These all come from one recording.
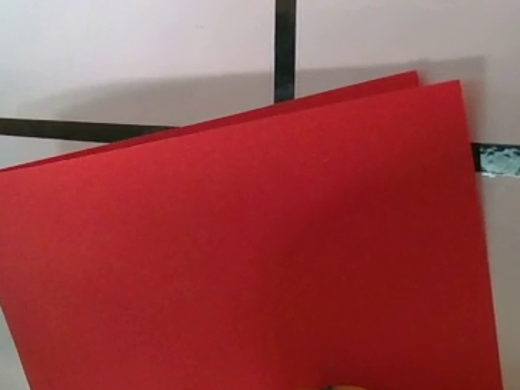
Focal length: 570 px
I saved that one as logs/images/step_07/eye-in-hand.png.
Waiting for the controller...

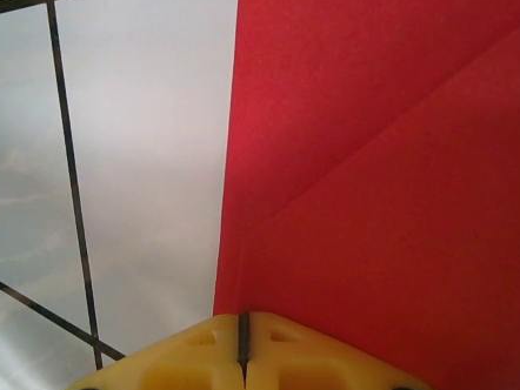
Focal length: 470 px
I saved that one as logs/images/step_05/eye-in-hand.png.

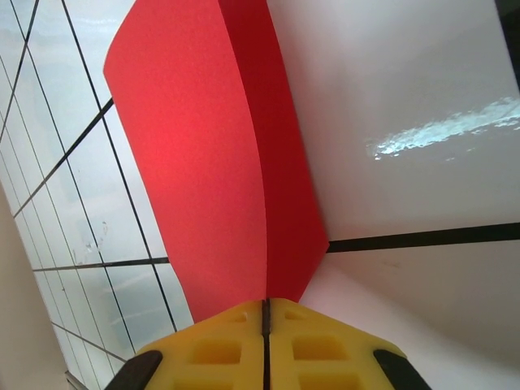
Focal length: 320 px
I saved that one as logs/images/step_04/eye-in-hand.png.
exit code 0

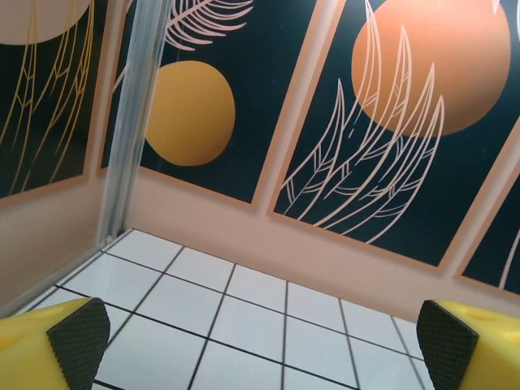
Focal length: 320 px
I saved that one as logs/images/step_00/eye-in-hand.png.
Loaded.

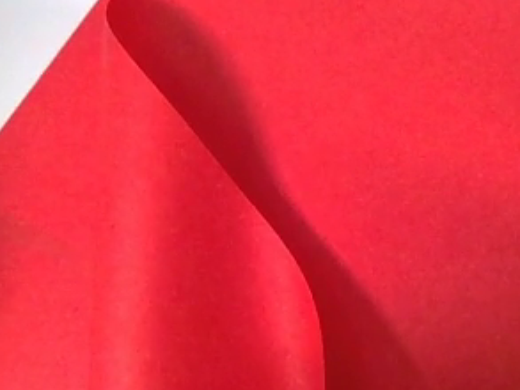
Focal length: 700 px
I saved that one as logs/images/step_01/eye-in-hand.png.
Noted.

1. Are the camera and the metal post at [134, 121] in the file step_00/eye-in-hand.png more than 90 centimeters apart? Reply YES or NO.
NO
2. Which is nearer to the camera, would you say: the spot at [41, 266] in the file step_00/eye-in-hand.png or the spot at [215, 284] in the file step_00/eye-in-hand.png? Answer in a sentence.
It looks like the spot at [41, 266] in the file step_00/eye-in-hand.png is nearer.
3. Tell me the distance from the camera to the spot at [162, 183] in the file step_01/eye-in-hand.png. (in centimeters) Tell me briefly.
Roughly 10.0 centimeters from the viewpoint.
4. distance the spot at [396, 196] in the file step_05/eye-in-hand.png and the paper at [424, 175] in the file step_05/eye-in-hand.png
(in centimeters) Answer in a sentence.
It comes to 0.5 centimeters.
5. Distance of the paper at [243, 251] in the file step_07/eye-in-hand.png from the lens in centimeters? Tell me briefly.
About 9.3 centimeters from the camera.
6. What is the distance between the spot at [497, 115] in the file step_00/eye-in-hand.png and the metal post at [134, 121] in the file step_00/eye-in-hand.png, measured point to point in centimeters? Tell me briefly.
~57.7 centimeters
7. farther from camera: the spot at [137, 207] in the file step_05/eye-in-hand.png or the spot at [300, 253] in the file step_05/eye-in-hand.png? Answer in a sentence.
The spot at [137, 207] in the file step_05/eye-in-hand.png lies farther out.
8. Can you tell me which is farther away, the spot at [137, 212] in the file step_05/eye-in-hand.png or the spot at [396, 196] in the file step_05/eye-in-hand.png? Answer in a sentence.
The spot at [137, 212] in the file step_05/eye-in-hand.png is further.
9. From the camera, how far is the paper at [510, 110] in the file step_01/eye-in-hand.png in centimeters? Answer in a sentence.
I'd estimate 8.9 centimeters.
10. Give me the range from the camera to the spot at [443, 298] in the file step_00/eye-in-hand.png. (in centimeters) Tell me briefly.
Around 57.6 centimeters.
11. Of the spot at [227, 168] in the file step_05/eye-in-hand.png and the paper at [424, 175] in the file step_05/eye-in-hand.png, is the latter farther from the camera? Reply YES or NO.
NO
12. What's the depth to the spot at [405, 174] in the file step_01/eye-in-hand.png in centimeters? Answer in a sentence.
It's roughly 9.3 centimeters from the lens.
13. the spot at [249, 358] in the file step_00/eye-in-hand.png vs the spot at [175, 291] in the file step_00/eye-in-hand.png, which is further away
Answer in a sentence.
The spot at [175, 291] in the file step_00/eye-in-hand.png is more distant.
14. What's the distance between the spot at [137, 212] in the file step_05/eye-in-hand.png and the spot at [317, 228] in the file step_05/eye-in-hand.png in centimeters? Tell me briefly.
Around 5.1 centimeters.
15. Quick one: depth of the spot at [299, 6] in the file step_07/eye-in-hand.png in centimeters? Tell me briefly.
8.9 centimeters.
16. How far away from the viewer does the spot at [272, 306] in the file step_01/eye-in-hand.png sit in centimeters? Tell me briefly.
Somewhere near 9.5 centimeters.
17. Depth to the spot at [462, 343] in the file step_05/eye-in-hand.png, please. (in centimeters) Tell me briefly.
About 6.9 centimeters from the camera.
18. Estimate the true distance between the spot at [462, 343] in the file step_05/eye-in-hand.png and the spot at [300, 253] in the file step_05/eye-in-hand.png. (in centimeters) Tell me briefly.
approx 2.8 centimeters
